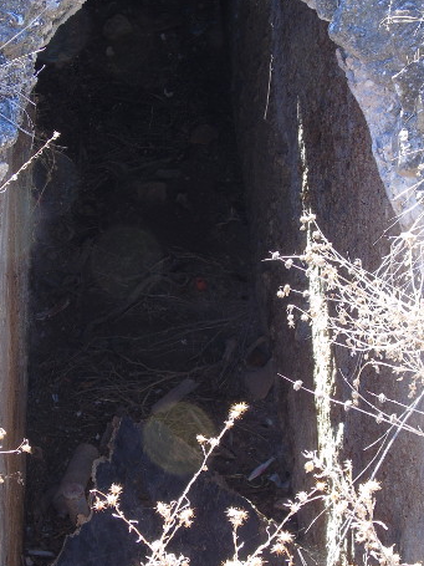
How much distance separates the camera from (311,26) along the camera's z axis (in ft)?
12.1

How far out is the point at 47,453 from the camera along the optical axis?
14.0 feet

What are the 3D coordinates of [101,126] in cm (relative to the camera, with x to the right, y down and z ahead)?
(-75, -106, 550)

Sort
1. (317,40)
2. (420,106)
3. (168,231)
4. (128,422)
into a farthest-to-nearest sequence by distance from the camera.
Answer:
(168,231)
(128,422)
(317,40)
(420,106)

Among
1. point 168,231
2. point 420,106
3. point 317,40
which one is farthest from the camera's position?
point 168,231

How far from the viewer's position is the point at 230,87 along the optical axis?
224 inches

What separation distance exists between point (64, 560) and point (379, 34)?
8.85 ft

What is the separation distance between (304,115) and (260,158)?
93 cm

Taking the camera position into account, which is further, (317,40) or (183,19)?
(183,19)

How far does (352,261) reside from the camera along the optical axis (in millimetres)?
3258

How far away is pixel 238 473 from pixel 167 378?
0.70 metres

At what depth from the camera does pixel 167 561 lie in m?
1.62

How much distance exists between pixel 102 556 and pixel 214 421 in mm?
992

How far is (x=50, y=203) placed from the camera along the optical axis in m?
5.02

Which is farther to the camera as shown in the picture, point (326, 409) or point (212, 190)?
point (212, 190)

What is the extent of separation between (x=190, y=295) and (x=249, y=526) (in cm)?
155

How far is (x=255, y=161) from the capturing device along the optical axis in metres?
4.96

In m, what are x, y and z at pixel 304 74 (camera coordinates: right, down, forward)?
(0.44, -0.99, 3.89)

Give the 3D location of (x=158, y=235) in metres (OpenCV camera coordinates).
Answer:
(-0.34, -0.30, 5.14)

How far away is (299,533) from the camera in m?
4.00

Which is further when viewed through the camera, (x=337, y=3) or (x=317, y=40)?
(x=317, y=40)

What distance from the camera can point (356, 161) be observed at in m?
3.12

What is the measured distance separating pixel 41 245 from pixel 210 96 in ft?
5.53
